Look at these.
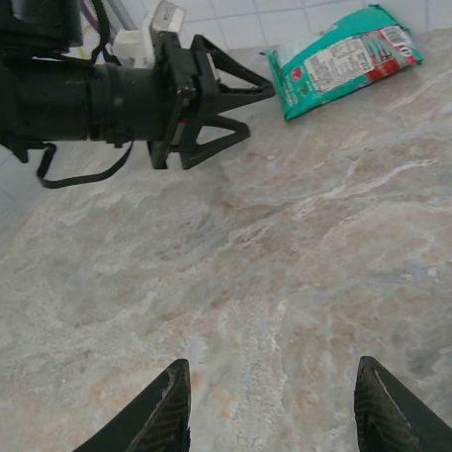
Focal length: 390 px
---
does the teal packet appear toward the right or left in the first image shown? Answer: right
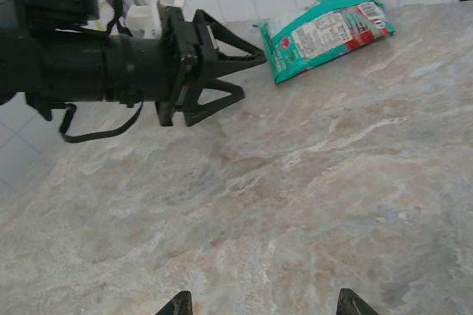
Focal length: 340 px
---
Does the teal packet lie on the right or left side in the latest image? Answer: right
